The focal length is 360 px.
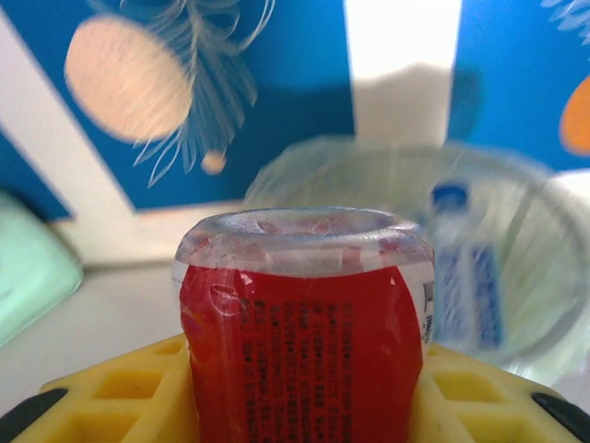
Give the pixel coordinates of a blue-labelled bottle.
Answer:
(466,267)

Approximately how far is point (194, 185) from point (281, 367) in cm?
57.8

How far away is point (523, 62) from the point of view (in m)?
0.432

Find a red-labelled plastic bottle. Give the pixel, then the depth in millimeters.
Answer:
(304,324), 63 millimeters

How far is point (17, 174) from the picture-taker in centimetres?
62.5

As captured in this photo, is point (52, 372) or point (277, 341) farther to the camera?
point (52, 372)

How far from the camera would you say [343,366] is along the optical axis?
64mm

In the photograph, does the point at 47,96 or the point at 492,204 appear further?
the point at 47,96

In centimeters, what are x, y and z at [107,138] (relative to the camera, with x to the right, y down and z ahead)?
(-28.9, -12.8, 55.9)

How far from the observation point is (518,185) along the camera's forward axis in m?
0.341

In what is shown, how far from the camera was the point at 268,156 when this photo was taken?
0.559 m

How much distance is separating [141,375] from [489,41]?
1.630ft

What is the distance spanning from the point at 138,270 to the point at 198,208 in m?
0.219

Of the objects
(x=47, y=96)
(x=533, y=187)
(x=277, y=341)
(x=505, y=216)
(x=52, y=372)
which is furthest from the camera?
(x=52, y=372)

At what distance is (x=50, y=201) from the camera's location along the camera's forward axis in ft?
2.187

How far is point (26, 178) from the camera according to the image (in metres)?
0.630

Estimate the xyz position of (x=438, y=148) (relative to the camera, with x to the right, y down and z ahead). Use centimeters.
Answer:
(15.7, -7.9, 39.0)

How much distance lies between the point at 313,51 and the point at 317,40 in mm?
14

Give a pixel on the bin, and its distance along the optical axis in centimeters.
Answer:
(516, 193), 34.6 centimeters

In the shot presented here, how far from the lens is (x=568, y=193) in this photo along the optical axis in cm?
30.7
